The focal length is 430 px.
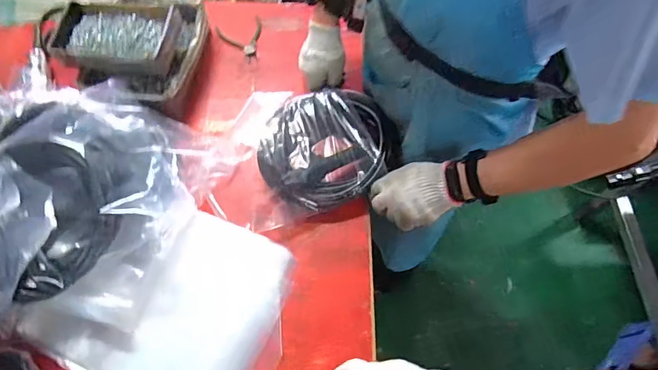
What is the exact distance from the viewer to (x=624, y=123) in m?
0.44

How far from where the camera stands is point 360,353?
2.125ft

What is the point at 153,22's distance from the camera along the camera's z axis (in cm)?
80.6

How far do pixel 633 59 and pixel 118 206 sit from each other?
24.71 inches

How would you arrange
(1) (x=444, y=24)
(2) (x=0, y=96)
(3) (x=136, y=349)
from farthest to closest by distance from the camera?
(2) (x=0, y=96) → (3) (x=136, y=349) → (1) (x=444, y=24)

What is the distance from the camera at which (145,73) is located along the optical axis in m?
0.78

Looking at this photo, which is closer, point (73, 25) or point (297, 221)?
point (297, 221)

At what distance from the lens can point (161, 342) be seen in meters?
0.65

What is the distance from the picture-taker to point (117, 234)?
624 mm

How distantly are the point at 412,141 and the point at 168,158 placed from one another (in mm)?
386

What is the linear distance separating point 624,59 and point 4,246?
2.360ft

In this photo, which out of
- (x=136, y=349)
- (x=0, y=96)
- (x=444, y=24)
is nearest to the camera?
(x=444, y=24)

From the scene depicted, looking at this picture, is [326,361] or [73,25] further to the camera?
[73,25]

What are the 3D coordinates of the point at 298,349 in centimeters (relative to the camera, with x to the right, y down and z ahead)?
(-4.6, 24.7, 64.7)

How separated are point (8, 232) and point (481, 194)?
2.055 ft

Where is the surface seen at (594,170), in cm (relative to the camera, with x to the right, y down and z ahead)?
(29.7, -1.6, 48.2)

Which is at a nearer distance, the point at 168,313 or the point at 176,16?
the point at 168,313

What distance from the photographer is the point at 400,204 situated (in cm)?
66.4

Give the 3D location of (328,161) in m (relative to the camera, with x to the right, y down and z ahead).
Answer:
(-0.002, -0.039, 0.721)

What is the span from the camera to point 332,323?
665 mm

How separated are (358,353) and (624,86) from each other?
483 millimetres

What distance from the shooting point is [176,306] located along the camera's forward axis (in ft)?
2.18

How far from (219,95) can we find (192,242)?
327 millimetres
